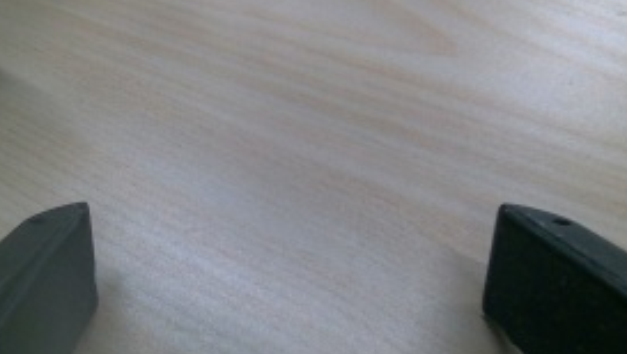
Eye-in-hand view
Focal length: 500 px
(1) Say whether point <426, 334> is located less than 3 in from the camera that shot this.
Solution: no
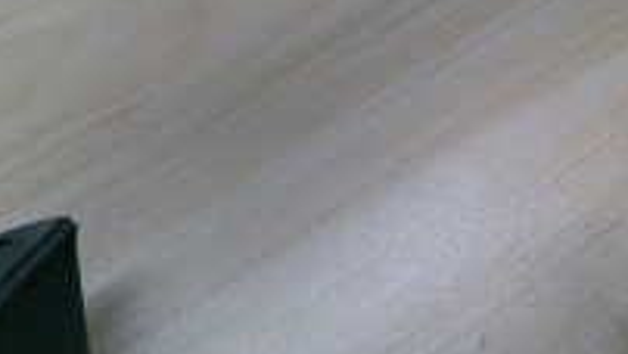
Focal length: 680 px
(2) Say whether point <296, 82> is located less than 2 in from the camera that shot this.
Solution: no
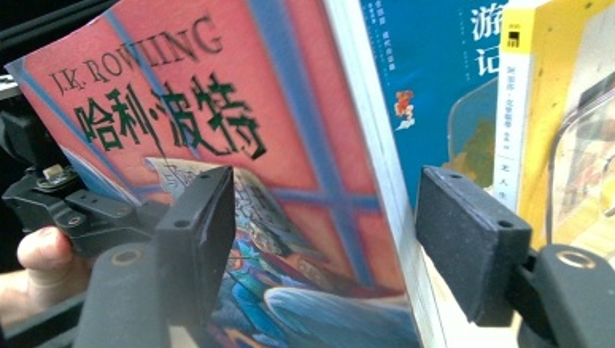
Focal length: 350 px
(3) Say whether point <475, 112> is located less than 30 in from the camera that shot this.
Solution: yes
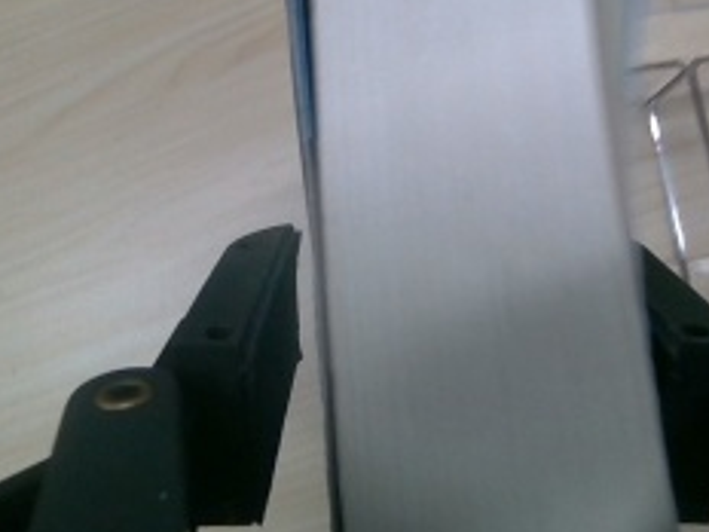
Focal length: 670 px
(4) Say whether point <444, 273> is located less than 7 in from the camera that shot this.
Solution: yes
